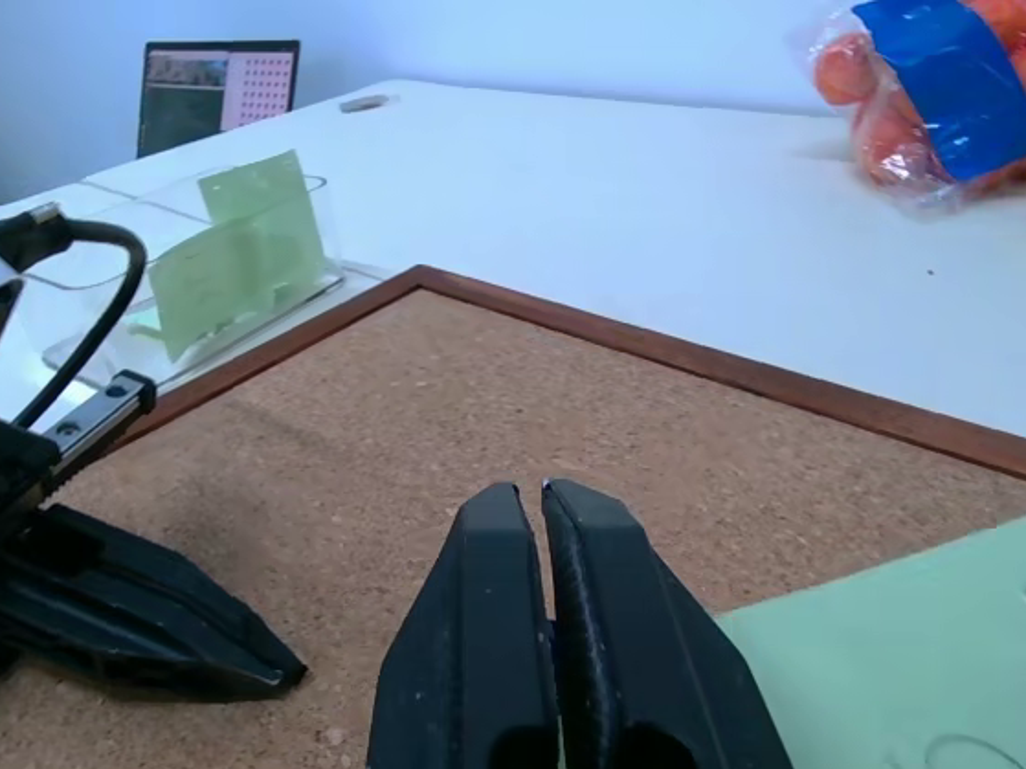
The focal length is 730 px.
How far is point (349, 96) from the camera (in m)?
0.75
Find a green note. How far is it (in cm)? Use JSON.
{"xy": [257, 265], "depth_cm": 34.4}
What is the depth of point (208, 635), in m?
0.17
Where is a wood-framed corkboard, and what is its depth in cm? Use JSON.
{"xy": [311, 478], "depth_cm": 24.0}
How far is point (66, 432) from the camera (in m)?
0.19
